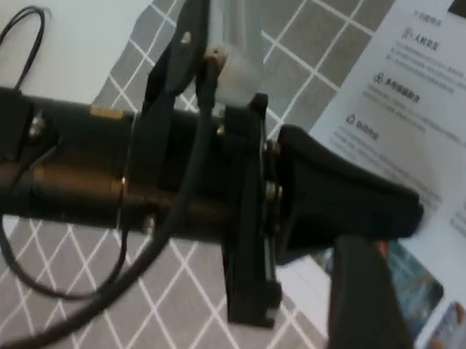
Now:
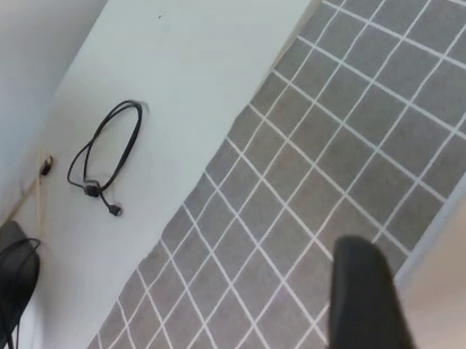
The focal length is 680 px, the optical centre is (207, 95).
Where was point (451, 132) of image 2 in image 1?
[346, 21]
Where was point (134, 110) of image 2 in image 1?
[36, 16]
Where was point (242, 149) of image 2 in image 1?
[145, 50]
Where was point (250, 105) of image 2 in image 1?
[152, 5]
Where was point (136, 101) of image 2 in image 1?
[38, 7]
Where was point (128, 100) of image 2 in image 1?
[30, 6]
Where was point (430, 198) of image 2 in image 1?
[325, 88]
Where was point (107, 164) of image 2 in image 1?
[9, 75]
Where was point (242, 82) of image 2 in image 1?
out of view
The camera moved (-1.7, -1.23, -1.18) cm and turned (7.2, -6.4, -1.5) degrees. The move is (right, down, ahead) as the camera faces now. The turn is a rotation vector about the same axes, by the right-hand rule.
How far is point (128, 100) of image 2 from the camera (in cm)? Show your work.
Match in image 1: (30, 6)
Lens distortion: small
Corrected for the turn = (30, 6) rotated by (-7.2, 6.4, 1.5) degrees = (112, 90)
Disparity in x = 112 - 128 = -16 px
Pixels from centre = 112 - 207 = -95 px
Depth = (focal length * move right - pixels from centre * move ahead) / disparity = (680 * (-1.7) - (-95) * (-1.18)) / (-16) = (-1156 - 112.1) / (-16) = -1268.1 / (-16) = 79.3 cm
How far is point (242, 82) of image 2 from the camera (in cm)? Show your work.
Match in image 1: out of view, so can't triangulate
Depth by eye ~ 60.5 cm
